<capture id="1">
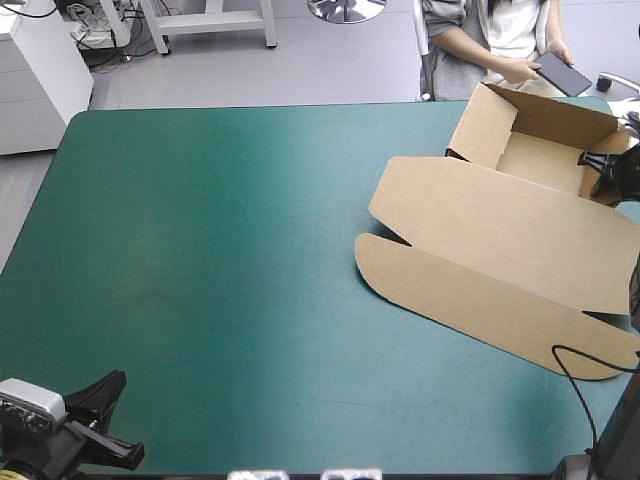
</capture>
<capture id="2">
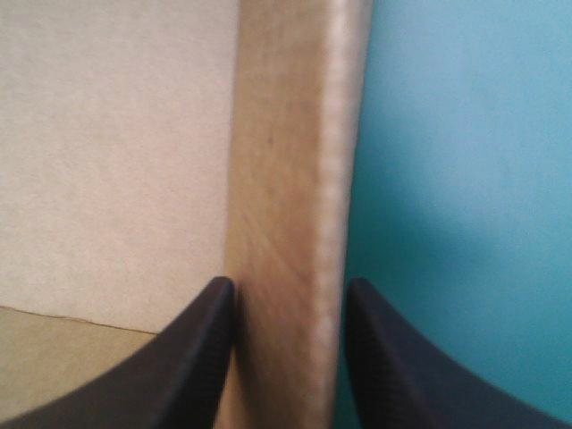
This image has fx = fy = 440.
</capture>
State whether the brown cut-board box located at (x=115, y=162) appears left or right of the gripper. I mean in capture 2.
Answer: left
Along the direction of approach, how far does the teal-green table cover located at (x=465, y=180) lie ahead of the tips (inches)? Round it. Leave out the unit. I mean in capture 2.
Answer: 2
